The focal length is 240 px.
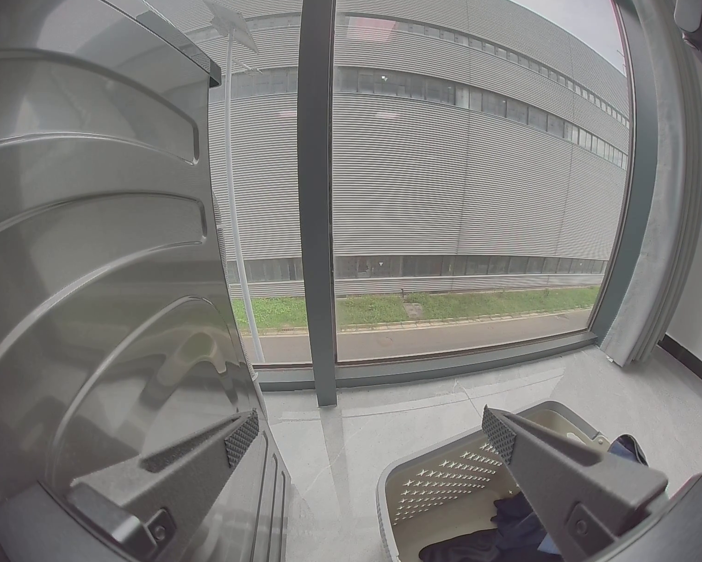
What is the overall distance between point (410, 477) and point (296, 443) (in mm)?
453

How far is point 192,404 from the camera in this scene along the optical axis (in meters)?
0.193

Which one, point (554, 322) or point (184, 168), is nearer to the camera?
point (184, 168)

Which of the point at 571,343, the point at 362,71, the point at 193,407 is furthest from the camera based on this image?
the point at 571,343

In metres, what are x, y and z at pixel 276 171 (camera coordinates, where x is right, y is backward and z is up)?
(-0.195, -0.582, 0.283)

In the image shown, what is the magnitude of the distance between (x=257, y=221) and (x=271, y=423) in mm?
613

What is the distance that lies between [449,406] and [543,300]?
64.8 centimetres

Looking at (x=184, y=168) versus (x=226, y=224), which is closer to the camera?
(x=184, y=168)

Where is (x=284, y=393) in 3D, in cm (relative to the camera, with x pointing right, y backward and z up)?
(-24.1, -79.9, -40.0)

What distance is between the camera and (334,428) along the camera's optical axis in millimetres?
662

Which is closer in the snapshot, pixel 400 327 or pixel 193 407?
pixel 193 407

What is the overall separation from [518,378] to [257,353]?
1.027m

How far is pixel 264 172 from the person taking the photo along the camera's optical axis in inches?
22.98

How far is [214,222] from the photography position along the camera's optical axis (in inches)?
10.46

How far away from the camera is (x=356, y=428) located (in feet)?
2.173

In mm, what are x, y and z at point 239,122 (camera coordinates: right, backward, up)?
(-292, -530, 411)

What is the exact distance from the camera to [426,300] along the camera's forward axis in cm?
81.9

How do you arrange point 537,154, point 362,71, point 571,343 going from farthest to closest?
point 571,343
point 537,154
point 362,71

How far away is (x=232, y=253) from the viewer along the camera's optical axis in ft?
2.186

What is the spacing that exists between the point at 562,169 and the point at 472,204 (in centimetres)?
45.1

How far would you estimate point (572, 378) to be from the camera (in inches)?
29.29

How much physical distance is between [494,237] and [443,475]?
2.426 ft

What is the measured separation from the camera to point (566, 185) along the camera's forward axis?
695 mm
